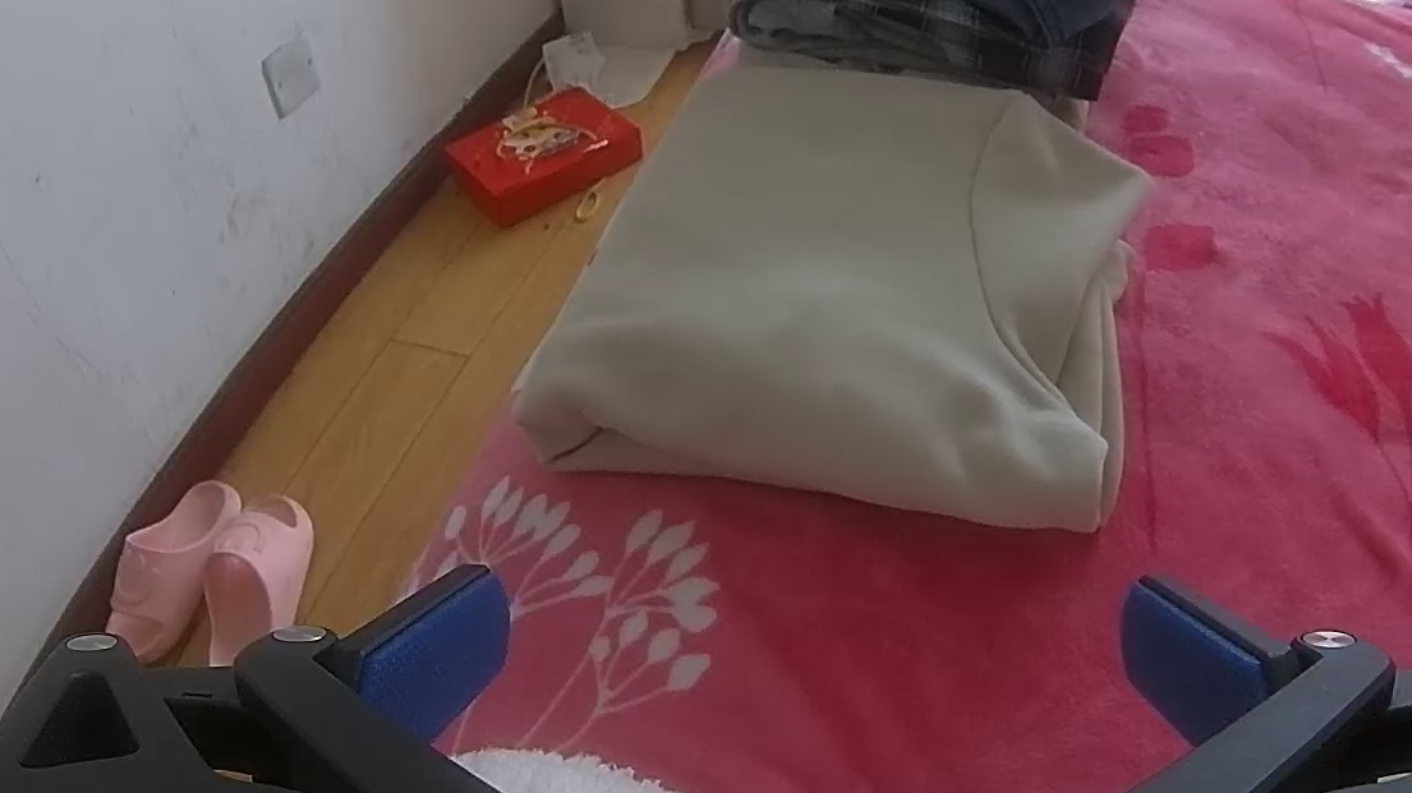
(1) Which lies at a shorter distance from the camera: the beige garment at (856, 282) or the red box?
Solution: beige garment
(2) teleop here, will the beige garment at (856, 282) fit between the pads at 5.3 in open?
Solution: No
